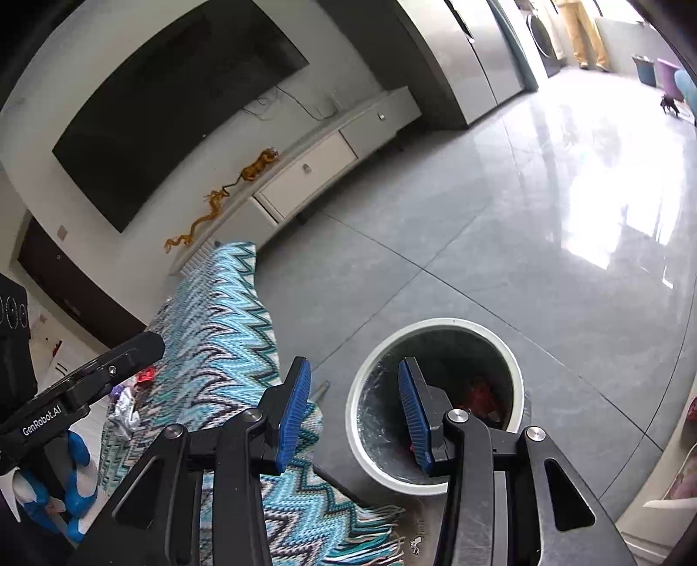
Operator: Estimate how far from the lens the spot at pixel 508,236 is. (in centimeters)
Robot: Around 71.6 cm
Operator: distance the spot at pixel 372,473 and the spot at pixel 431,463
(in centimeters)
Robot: Around 28.2 cm
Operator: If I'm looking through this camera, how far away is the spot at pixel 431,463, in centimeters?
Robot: Around 6.3 cm
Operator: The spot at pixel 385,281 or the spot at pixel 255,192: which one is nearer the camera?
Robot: The spot at pixel 385,281
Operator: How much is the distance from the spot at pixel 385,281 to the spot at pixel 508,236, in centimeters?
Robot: Around 42.9 cm
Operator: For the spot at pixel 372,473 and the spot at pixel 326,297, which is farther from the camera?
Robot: The spot at pixel 326,297
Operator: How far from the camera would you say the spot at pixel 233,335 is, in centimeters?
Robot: Around 30.7 cm
